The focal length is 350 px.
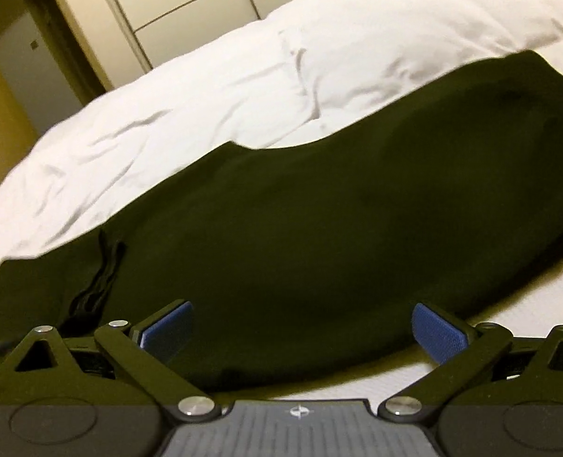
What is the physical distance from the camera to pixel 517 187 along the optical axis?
0.157 meters

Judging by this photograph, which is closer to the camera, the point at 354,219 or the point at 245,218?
the point at 354,219

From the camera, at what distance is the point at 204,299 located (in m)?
0.214

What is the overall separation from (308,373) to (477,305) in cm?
8.6

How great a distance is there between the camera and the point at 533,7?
1.108 ft

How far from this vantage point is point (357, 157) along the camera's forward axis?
0.246 m

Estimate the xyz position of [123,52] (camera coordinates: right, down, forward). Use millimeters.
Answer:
(-1000, -1087, 1841)

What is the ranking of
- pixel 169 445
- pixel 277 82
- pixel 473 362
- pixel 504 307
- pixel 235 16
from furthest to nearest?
pixel 235 16, pixel 277 82, pixel 504 307, pixel 473 362, pixel 169 445

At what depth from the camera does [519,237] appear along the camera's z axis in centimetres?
13.9

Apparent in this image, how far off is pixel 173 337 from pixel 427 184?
0.159 m

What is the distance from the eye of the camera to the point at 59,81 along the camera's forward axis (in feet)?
8.801

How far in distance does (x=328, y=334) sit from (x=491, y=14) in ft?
1.564

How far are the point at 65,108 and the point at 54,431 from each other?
3725 mm

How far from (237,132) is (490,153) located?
347mm

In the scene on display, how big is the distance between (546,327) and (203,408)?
152 millimetres

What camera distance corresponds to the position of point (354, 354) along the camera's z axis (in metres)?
0.153

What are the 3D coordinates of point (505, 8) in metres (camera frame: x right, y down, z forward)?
(0.313, -0.316, 0.352)

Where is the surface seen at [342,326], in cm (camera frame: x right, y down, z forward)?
(2.9, 4.7, 16.4)

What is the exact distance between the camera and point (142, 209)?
0.332 meters

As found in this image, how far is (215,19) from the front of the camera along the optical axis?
70.97 inches

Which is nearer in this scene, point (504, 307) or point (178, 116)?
point (504, 307)

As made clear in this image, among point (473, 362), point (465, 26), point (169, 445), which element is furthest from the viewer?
point (465, 26)

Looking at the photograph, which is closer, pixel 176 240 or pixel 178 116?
pixel 176 240
